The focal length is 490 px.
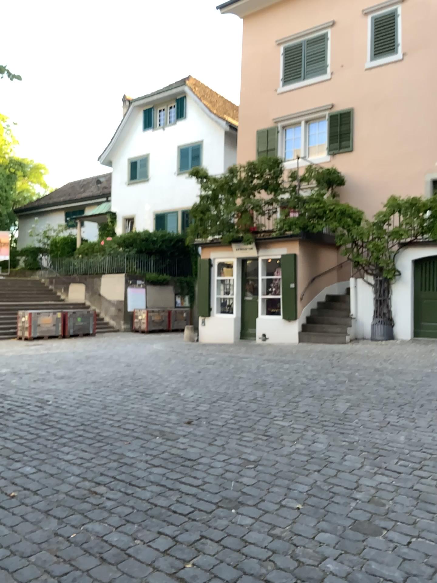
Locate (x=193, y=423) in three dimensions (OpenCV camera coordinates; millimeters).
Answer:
(-245, 1403, 4938)

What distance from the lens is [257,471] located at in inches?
144

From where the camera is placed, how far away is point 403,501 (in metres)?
3.16

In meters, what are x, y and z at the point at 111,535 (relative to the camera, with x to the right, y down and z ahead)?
(-0.60, 1.40, 2.73)

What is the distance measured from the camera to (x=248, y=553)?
2.53 metres

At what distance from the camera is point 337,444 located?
4266 mm

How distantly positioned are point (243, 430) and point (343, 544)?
2.12 m

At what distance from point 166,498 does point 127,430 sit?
5.25 ft

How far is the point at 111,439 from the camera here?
4430 mm

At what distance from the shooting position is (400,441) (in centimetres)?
429

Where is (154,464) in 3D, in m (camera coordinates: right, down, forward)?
(-0.49, 1.40, 3.81)

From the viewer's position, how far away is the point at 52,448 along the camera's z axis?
4207mm

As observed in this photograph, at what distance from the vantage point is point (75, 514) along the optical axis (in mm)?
2982

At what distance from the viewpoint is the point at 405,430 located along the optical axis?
4.62 metres
